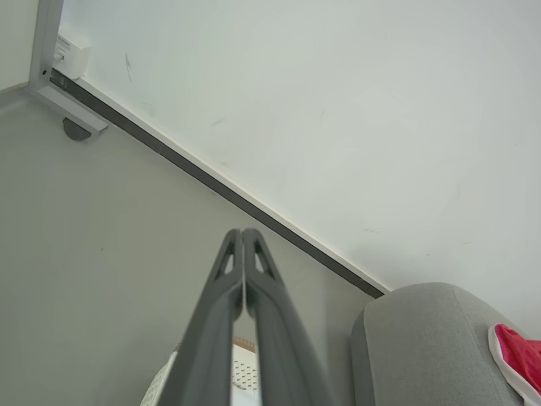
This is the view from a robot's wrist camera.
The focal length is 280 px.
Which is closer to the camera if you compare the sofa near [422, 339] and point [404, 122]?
the sofa near [422, 339]
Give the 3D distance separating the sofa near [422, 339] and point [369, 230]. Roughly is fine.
0.35m
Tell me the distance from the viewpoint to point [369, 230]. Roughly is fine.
0.87m
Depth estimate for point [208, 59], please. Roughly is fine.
0.64m
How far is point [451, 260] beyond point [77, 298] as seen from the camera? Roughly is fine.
0.48m
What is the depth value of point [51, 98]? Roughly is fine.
0.56m
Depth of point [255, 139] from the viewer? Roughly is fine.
0.74m
